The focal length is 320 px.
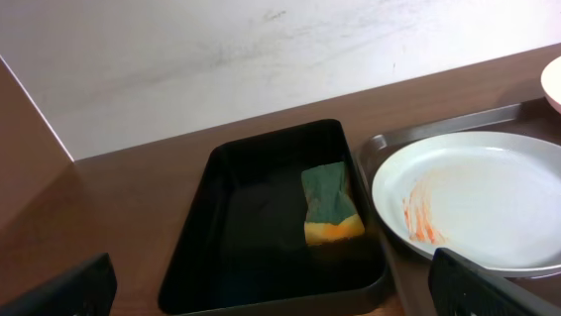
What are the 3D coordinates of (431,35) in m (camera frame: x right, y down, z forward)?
(0.256, -0.208, 0.544)

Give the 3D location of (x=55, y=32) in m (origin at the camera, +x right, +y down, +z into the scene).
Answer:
(-0.400, -0.223, 0.554)

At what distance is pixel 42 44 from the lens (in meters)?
0.56

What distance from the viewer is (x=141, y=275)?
1.138ft

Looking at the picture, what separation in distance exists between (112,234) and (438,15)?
59.9 centimetres

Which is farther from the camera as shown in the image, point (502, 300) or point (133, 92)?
point (133, 92)

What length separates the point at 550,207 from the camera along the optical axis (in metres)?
0.28

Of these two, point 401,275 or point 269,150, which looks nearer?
point 401,275

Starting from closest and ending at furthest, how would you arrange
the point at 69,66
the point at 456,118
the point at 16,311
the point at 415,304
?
the point at 16,311 < the point at 415,304 < the point at 456,118 < the point at 69,66

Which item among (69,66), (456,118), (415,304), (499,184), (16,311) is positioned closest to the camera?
(16,311)

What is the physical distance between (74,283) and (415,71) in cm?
60.8

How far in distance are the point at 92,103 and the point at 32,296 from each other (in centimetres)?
65.6

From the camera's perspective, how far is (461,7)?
20.49 inches

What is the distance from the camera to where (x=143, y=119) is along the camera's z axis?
2.089ft

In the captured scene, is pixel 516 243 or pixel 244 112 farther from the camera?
pixel 244 112

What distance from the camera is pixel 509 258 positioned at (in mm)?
248

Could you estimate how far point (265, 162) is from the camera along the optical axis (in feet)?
1.51

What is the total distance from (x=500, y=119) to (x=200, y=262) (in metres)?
0.39

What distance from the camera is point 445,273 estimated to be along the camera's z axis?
0.09 m

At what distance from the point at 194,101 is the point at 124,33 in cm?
16.6

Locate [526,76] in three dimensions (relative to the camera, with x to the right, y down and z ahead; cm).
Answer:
(36.6, -12.1, 47.9)

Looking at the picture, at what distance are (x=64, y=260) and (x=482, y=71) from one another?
678 millimetres

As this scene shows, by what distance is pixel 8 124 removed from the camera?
0.57 metres
